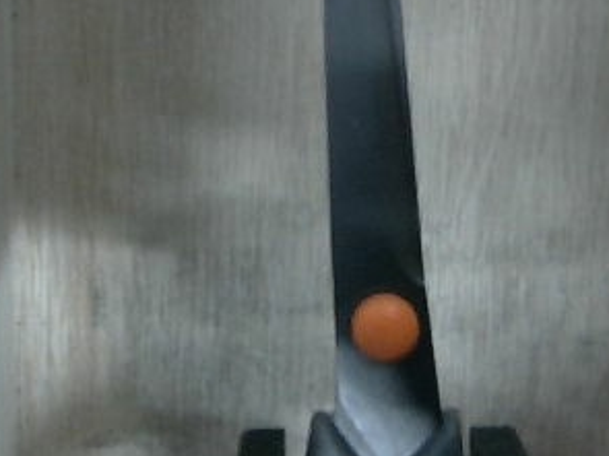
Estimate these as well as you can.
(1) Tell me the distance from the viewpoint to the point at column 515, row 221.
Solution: 190 millimeters
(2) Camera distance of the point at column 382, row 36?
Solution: 130 millimeters
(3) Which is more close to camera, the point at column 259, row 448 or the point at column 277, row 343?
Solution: The point at column 259, row 448
